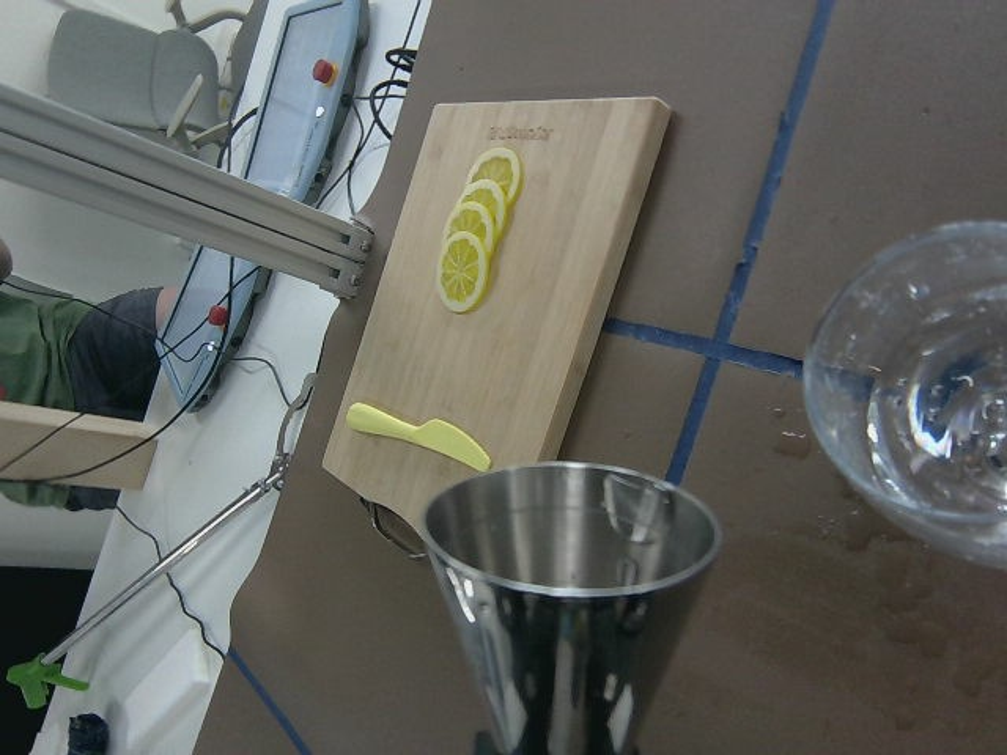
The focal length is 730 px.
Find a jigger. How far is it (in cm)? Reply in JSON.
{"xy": [568, 614], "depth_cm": 16.6}
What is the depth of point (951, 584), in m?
0.308
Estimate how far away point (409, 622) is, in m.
0.541
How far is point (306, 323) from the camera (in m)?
0.953
